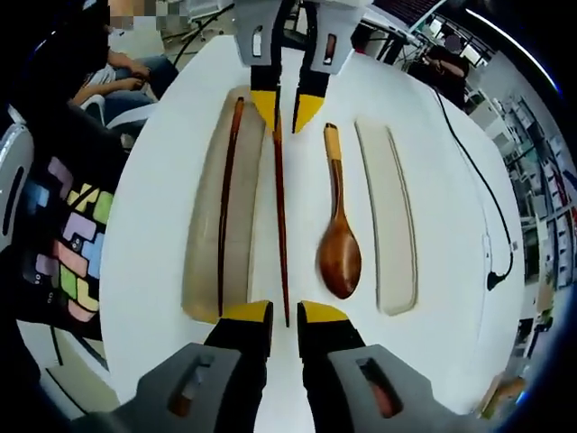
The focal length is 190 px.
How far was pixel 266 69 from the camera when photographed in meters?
0.11

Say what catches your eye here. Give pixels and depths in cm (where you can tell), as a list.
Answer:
- seated person [127, 78]
- wooden spoon [339, 253]: 15.3 cm
- black cable [488, 187]
- white cutlery case [393, 225]: 18.2 cm

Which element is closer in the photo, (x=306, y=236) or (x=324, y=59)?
(x=324, y=59)

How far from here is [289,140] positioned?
0.639ft

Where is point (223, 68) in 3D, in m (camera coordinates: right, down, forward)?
(-0.103, -0.245, 0.228)

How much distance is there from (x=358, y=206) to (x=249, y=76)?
9.54 inches

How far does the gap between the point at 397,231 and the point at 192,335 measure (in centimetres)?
22.6

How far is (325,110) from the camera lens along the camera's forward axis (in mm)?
219

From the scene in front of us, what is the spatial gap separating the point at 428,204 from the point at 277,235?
0.669 feet

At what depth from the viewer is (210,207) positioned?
6.36 inches

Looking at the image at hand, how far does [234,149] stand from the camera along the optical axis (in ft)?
0.60

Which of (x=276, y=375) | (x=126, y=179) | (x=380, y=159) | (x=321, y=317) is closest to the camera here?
(x=321, y=317)

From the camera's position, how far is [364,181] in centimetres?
19.3

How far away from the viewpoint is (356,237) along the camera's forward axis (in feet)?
0.57

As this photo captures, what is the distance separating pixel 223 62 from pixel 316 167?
26.1 centimetres

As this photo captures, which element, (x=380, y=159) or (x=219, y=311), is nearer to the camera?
(x=219, y=311)

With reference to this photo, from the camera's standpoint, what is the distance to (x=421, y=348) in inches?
5.68

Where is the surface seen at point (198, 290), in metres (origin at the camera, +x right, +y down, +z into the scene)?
(-0.073, 0.061, 0.139)
